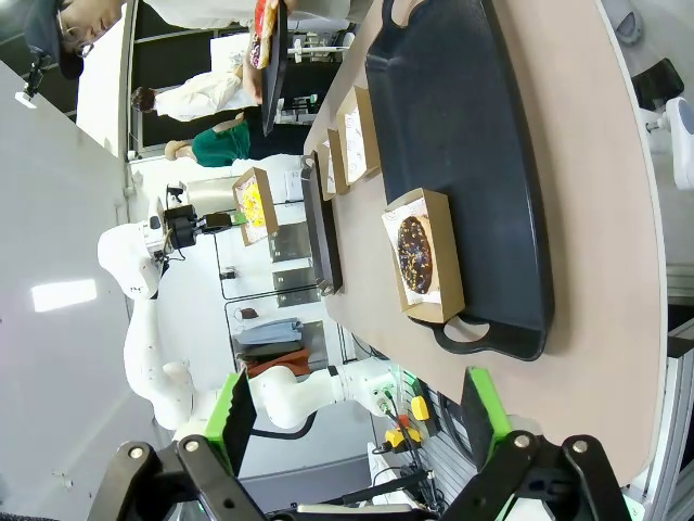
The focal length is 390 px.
In this image, point (129, 52) is behind point (423, 142) by roughly 2.87 metres.
In this image, point (235, 88) is behind point (496, 436) by roughly 2.04 metres.
In this image, point (93, 204) is behind point (628, 237) by roughly 2.86 metres.
